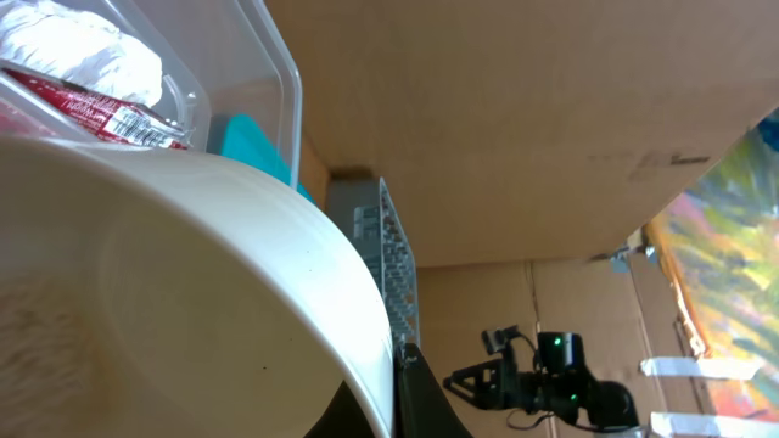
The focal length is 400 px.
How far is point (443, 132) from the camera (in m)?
0.661
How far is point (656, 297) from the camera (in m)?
1.251
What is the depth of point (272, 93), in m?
0.350
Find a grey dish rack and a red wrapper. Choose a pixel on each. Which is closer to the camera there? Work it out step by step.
Grey dish rack: pixel (360, 207), depth ~ 71.4 cm
Red wrapper: pixel (117, 121), depth ~ 21.2 cm
Depths: 21.2 < 71.4
Answer: red wrapper
